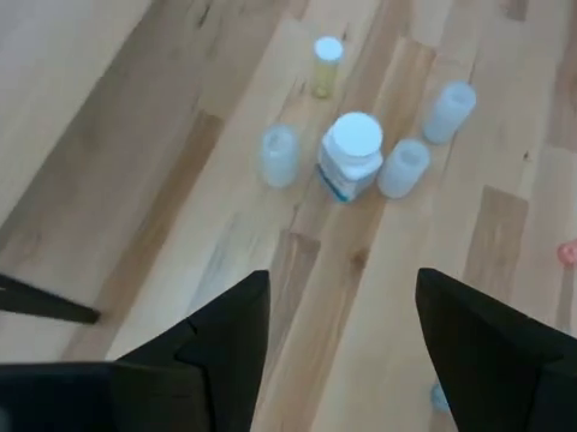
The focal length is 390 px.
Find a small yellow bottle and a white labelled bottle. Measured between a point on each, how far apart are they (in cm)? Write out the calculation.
Small yellow bottle: pixel (329, 49), depth ≈ 35.0 cm
White labelled bottle: pixel (454, 103), depth ≈ 34.5 cm
Offset across the image ≈ 12.2 cm
Depth offset = 35.0 - 34.5 = 0.5 cm
Straight-line distance = sqrt(offset across the image^2 + depth offset^2) = sqrt(12.2^2 + 0.5^2) = 12.2 cm
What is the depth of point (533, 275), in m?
0.361
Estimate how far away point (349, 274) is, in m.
0.349
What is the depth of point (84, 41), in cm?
23.2
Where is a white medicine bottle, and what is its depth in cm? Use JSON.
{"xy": [350, 160], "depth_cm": 30.4}
